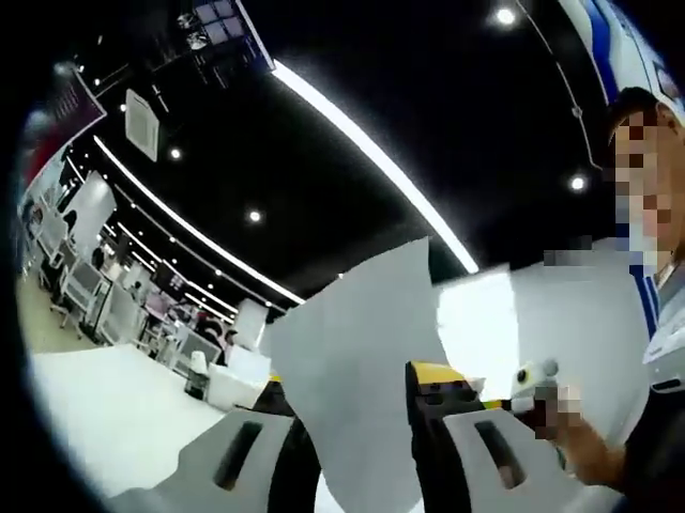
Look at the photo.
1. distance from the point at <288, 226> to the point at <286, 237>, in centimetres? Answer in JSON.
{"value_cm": 29.0}
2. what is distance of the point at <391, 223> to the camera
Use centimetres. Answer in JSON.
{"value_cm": 282.6}
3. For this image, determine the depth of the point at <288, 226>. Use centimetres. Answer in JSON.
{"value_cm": 314.1}
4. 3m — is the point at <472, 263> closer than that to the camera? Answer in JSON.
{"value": true}
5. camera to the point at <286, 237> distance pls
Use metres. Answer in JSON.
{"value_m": 3.365}
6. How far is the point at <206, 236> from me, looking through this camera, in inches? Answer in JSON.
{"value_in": 127.7}
